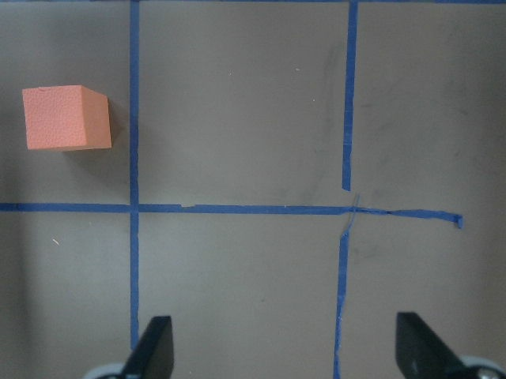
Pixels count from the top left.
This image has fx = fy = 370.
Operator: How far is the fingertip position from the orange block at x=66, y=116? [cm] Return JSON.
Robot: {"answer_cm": 30.6}
